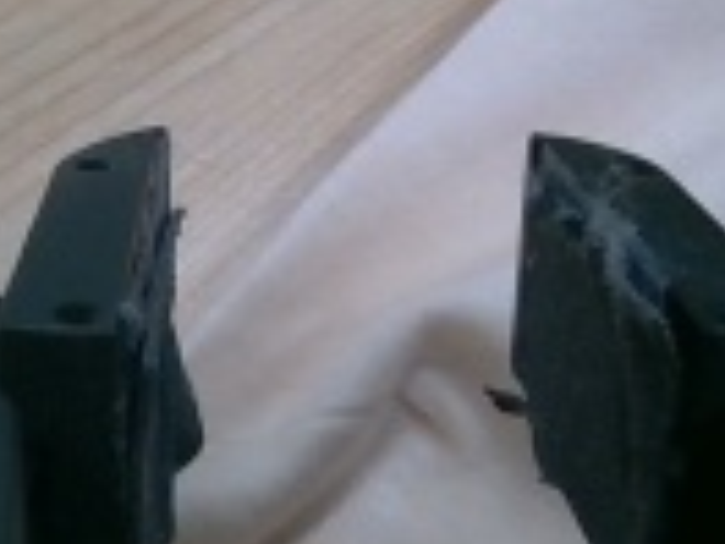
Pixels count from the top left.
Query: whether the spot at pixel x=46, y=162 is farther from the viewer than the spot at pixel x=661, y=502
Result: Yes.
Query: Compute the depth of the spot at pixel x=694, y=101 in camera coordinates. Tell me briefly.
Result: 16.9 cm or so.
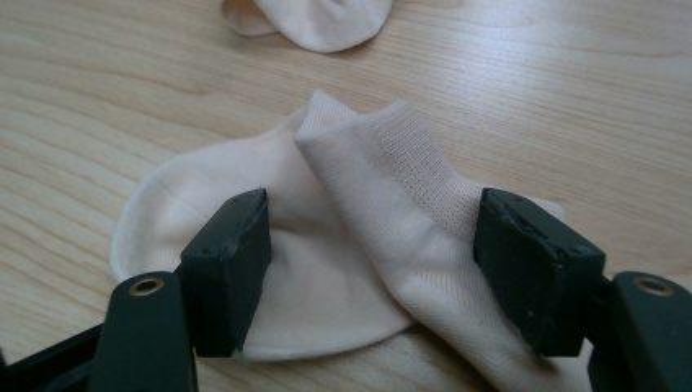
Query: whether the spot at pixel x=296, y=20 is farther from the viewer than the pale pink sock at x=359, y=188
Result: Yes.
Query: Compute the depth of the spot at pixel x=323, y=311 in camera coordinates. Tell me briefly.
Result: 10.1 cm or so.
